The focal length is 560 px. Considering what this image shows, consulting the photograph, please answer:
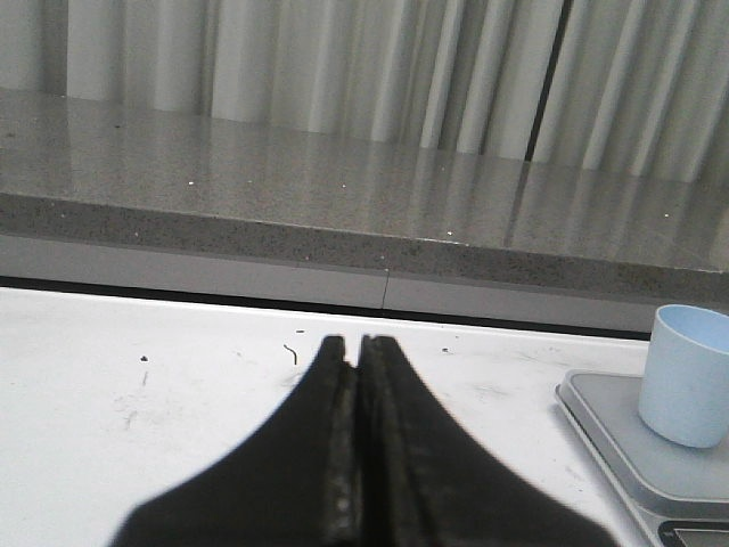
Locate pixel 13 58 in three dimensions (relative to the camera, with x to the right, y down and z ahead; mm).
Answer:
(-638, -343, 1019)

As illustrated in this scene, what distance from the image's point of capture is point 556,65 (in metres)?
1.034

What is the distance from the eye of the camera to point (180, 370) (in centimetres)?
46.4

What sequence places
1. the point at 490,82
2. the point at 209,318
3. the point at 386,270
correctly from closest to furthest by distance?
1. the point at 209,318
2. the point at 386,270
3. the point at 490,82

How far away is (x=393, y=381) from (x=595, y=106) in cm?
109.2

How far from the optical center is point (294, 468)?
68 millimetres

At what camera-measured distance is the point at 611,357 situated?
1.985 feet

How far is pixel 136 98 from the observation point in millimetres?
1073

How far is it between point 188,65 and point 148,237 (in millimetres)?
608

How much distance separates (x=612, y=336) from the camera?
66.2 centimetres

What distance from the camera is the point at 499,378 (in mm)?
528

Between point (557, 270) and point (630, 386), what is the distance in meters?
0.166

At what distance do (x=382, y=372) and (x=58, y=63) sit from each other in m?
1.171

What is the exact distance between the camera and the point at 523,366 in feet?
1.822

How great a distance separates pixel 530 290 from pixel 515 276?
0.031 metres

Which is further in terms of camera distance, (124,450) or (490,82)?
(490,82)

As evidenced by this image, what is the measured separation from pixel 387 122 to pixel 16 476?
93.1 centimetres

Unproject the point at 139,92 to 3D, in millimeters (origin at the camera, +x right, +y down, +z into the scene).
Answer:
(-429, -295, 1068)

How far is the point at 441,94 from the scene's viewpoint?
105.1 cm

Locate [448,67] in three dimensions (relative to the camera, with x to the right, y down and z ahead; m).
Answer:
(0.152, -0.331, 1.031)

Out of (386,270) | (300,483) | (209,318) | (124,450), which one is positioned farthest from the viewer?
(386,270)

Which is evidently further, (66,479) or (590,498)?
(590,498)

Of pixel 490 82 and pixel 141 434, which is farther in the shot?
pixel 490 82
